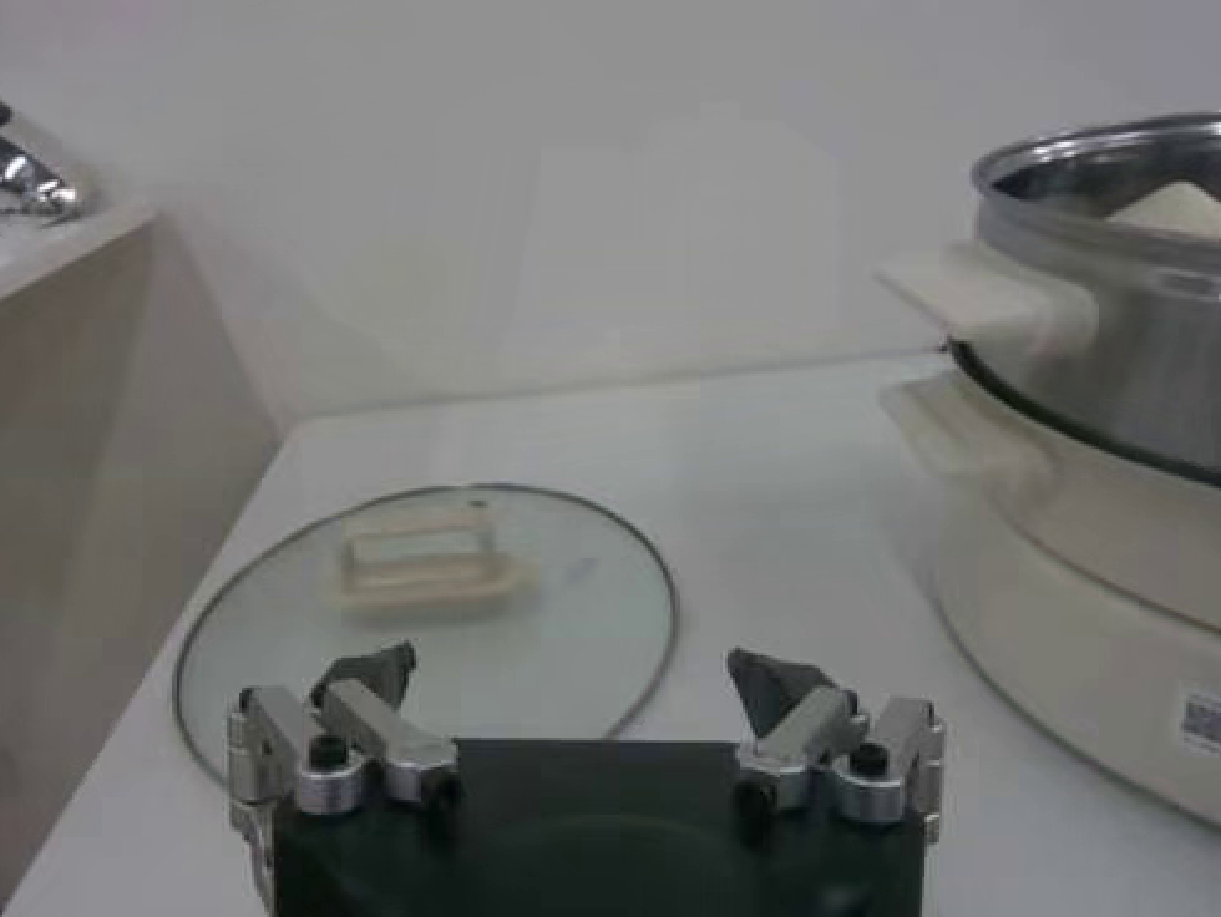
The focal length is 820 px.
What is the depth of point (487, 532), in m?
0.454
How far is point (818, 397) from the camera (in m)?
0.658
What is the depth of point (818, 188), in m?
0.642
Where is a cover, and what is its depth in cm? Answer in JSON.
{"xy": [427, 624], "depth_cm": 46.5}
